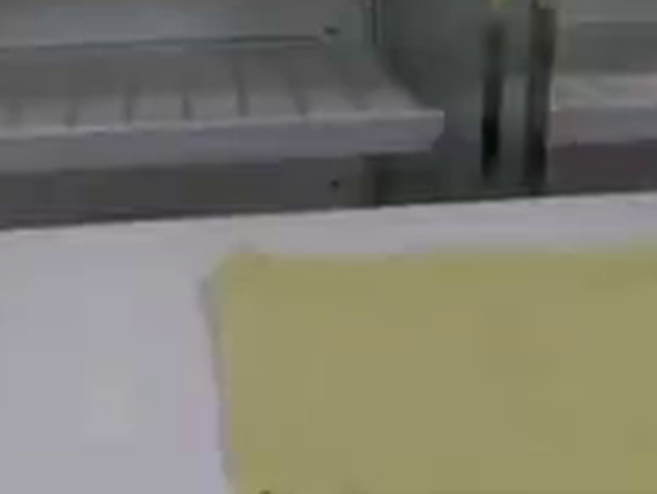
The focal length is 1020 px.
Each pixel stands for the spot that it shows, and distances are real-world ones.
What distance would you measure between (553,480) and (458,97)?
0.720 m

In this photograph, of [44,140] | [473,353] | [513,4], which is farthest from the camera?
[44,140]

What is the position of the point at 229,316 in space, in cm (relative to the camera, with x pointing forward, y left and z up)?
(41.0, 4.0, -2.9)

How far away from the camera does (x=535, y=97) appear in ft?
3.010

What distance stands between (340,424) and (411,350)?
0.060 meters

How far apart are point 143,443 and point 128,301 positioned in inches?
4.64

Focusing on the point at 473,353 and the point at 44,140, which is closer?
the point at 473,353

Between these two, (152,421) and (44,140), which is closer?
(152,421)

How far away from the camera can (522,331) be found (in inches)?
15.79

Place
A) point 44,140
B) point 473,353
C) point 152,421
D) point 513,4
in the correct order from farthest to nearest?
point 44,140, point 513,4, point 473,353, point 152,421

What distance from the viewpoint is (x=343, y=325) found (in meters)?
0.403

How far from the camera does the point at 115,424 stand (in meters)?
0.336

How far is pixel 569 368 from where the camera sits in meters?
0.371

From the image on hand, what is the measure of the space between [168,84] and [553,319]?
805mm

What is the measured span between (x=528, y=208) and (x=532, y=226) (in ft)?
0.094

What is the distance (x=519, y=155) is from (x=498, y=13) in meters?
0.125

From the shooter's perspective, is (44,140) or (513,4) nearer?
(513,4)

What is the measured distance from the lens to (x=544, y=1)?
0.889 m

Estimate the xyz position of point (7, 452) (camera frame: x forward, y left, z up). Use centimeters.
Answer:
(31.8, 10.3, -6.6)

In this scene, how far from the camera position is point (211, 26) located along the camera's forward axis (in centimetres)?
132.7

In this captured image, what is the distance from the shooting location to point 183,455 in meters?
0.317

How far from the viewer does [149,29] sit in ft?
4.321

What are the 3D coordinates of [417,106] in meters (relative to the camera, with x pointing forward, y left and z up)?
(1.032, -0.087, 0.136)
